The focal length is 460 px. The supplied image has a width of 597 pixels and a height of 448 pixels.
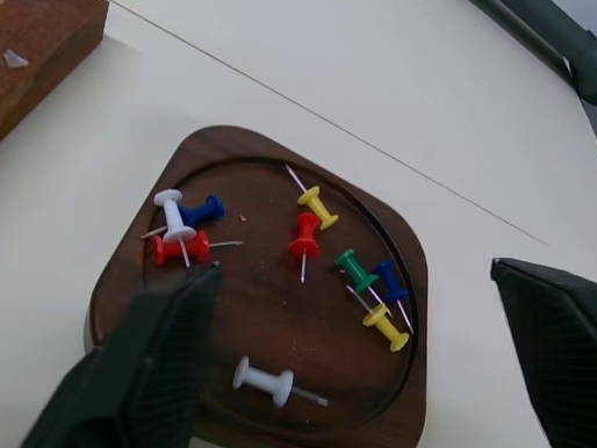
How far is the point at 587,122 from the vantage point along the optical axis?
1.496ft

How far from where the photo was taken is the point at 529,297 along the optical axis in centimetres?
8.5

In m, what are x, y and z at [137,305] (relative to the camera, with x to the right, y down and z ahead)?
(-0.026, 0.013, 0.075)

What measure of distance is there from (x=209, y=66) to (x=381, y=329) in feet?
0.448

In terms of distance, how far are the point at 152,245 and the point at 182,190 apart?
0.079ft

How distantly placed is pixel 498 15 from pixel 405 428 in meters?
0.491

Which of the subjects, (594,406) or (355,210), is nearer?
(594,406)

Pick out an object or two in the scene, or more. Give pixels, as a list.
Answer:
- dark brown tray (247, 333)

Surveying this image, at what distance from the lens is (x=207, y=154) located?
16.1cm

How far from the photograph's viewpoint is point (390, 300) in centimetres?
16.6

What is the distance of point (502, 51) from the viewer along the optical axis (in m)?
0.430

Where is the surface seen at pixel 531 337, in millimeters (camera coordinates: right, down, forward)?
(43, 21, 83)

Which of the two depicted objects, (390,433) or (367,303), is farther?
(367,303)

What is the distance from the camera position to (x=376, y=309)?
0.527 ft

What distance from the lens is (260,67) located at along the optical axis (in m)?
0.228

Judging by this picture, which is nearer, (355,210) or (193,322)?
(193,322)

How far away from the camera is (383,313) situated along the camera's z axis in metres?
0.159
